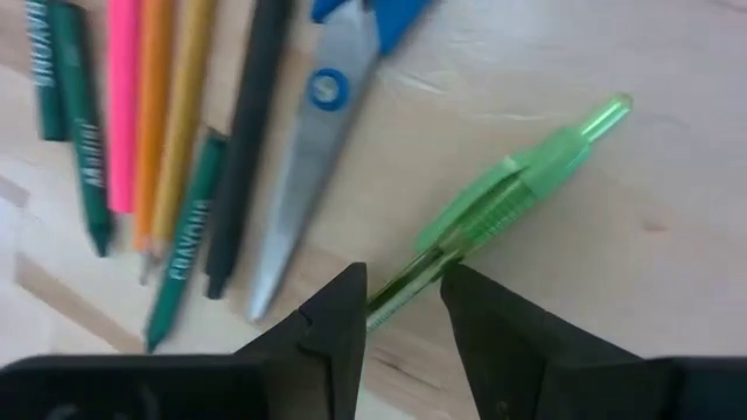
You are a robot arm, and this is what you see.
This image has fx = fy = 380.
<question>Suppose a calibration error shifted a marker from the green pen at <522, 180> to the blue-handled scissors at <367, 23>. In which direction is the shift, right or left?</question>
<answer>left</answer>
<question>To swap the blue-handled scissors at <367, 23> and the green pen at <522, 180>, which way should someone at the camera slide the green pen at <522, 180>, left or right?</question>
<answer>left</answer>
<question>When a scanner sweeps this picture from top to bottom, does it reach the blue-handled scissors at <367, 23> earlier than the green pen at <522, 180>?</question>
<answer>yes</answer>
<question>If someone viewed this photo upside down, would the green pen at <522, 180> look higher than the pink marker at <125, 71> to them?</question>
<answer>yes</answer>
